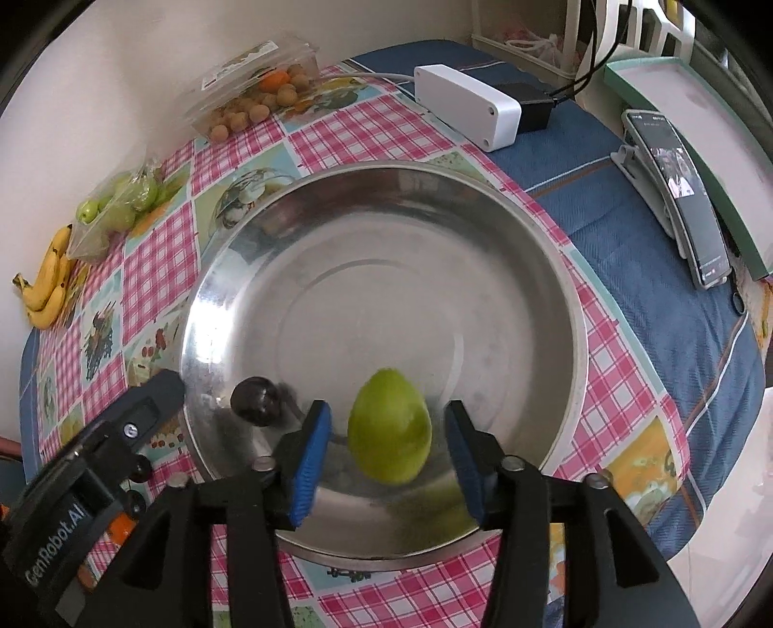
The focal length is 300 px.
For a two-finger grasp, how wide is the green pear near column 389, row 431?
Approx. 3.7 centimetres
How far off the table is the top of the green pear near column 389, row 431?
Approx. 3.7 centimetres
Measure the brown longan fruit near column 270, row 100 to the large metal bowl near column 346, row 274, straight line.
Approx. 29.1 centimetres
